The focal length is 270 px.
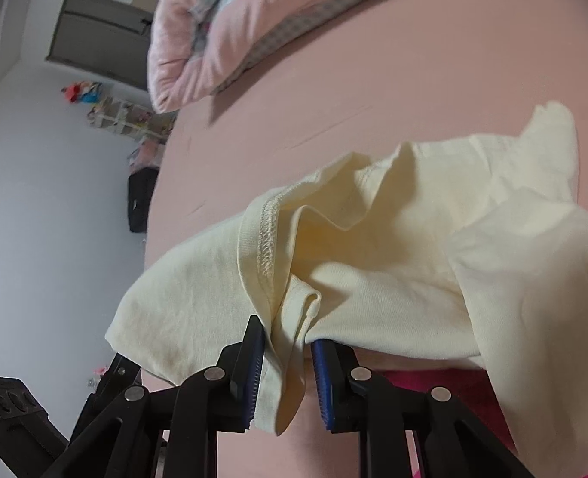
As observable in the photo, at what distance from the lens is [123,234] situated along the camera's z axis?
179.1 cm

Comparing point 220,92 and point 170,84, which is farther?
point 220,92

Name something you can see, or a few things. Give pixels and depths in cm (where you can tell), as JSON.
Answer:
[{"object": "pale yellow shirt", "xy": [397, 265]}, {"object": "pink bed", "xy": [397, 97], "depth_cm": 26.9}, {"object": "magenta garment", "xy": [474, 408]}]

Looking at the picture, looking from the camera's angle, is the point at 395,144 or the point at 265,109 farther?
the point at 265,109

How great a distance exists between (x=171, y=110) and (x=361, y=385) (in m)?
0.71

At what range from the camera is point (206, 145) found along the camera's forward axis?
669mm

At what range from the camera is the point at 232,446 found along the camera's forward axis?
327mm

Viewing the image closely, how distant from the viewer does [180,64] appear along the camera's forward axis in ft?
1.61

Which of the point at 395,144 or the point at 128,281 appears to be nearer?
the point at 395,144

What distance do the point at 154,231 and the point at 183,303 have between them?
82.5 cm

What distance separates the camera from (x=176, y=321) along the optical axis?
12.9cm

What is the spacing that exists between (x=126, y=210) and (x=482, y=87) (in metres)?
2.30

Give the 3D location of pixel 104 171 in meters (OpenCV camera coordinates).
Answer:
(-1.606, -0.594, 1.761)

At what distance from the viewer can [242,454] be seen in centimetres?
30.7

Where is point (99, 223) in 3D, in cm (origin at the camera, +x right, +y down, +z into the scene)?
(-152.9, -14.2, 166.1)

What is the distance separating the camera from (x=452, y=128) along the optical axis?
0.21 m

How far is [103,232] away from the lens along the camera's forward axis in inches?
65.81

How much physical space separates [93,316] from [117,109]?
1.82m
